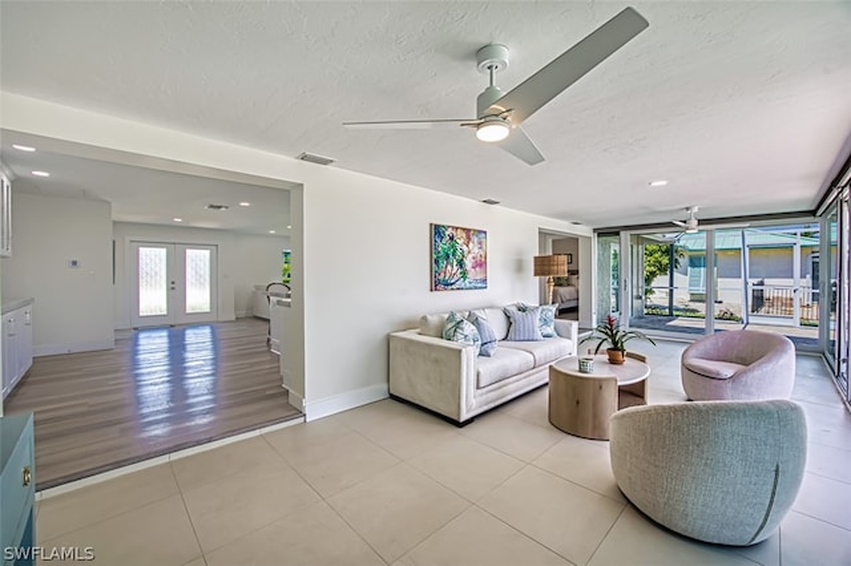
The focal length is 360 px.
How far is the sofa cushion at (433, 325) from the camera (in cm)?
394.1
